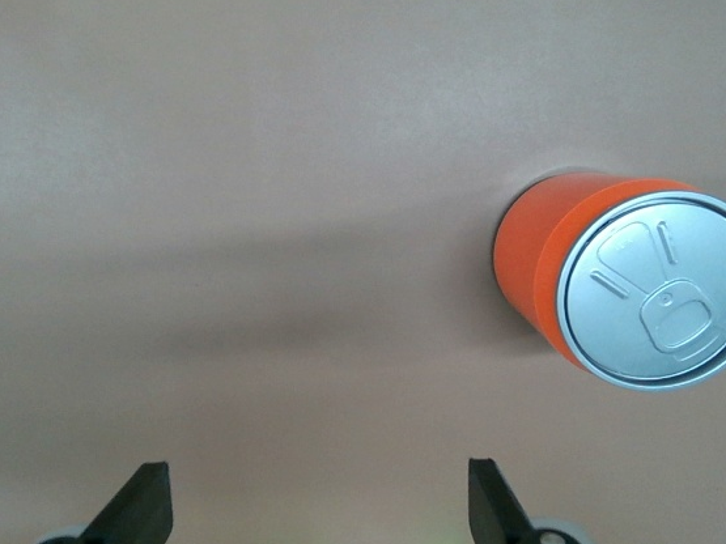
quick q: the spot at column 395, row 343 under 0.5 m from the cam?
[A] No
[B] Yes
[A] No
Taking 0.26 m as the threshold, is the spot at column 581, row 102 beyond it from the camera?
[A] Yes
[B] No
[A] Yes
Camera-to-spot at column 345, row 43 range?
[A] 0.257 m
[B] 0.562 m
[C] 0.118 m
[B] 0.562 m
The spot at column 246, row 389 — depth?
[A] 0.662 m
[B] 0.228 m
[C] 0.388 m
[A] 0.662 m
